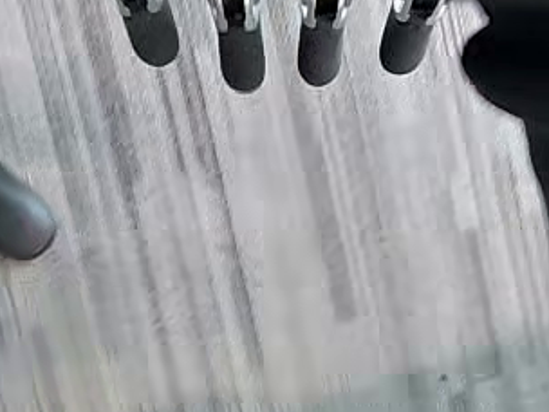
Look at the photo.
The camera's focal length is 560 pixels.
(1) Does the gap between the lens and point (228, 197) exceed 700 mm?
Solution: Nope.
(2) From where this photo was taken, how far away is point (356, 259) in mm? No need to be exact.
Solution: 572
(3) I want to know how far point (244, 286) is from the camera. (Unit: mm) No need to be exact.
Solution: 548
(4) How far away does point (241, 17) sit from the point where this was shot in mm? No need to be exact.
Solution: 154
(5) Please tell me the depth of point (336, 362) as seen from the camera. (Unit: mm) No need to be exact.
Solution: 571
